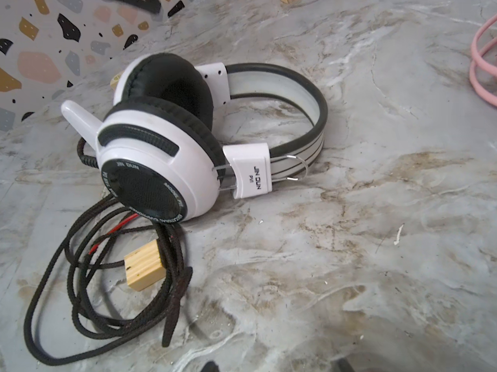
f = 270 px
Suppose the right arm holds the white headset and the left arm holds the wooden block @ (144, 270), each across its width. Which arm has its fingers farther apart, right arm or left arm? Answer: Right arm
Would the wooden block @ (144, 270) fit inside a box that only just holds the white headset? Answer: Yes
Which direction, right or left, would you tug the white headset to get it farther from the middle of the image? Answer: Left
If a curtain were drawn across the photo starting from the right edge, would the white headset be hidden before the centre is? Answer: No
